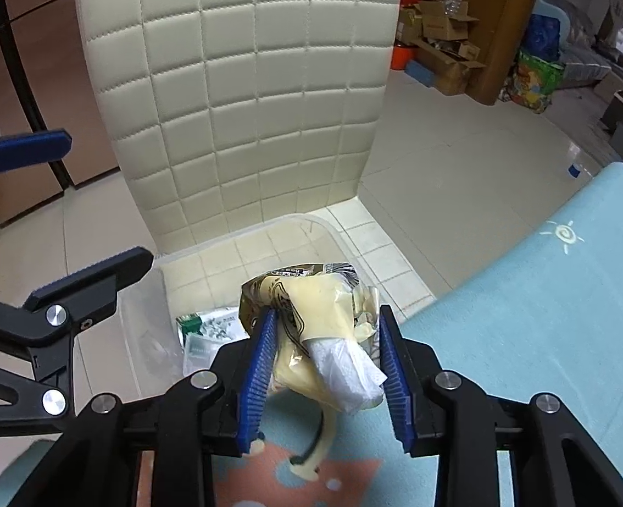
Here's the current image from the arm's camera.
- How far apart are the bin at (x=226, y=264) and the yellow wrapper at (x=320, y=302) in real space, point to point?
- My estimate is 332 mm.
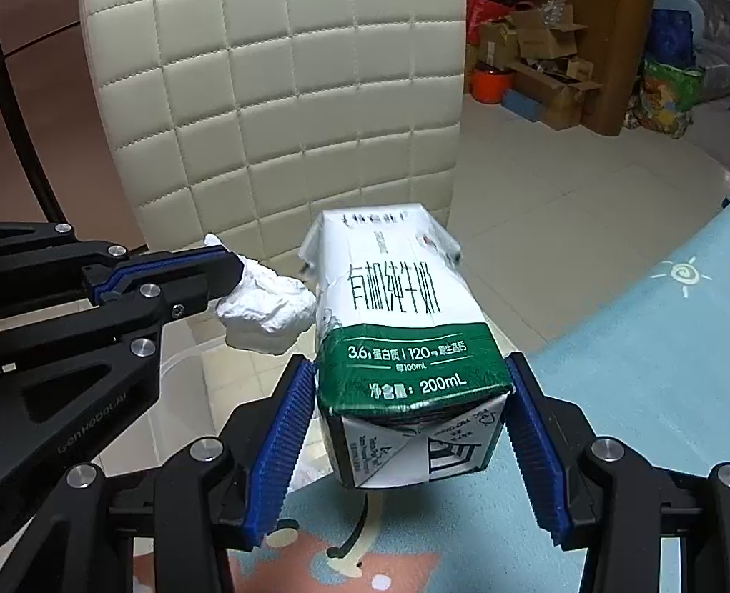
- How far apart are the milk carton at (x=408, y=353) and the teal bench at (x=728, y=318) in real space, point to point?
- My estimate is 249 mm.
